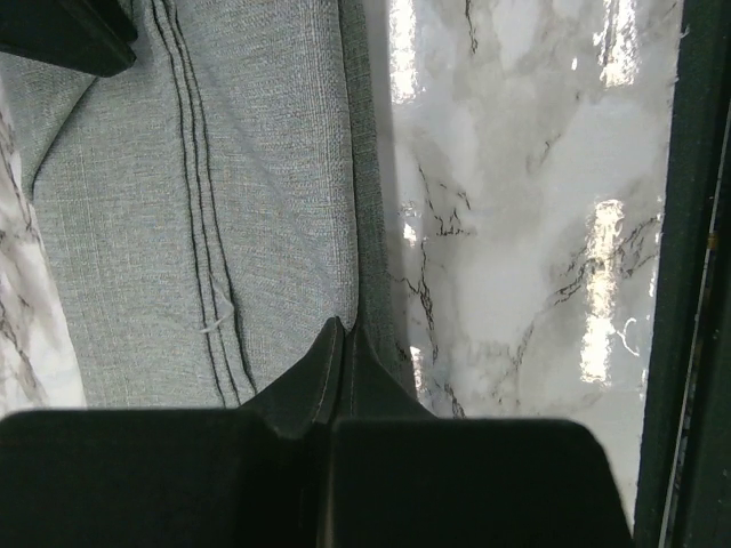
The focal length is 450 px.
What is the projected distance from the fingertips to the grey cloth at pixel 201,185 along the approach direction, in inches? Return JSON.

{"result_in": 2.5}

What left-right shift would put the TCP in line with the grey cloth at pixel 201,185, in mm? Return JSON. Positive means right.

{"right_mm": -61}

